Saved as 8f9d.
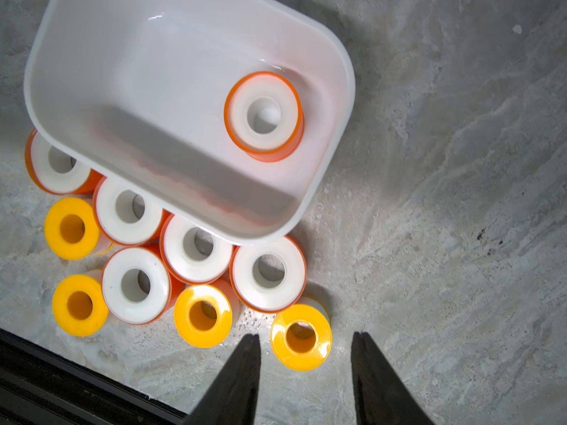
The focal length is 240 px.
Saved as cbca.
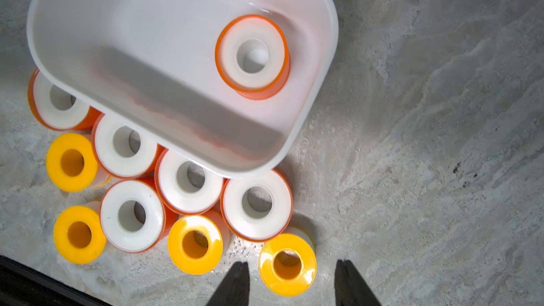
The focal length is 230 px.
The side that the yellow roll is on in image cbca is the left.
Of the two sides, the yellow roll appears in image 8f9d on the left.
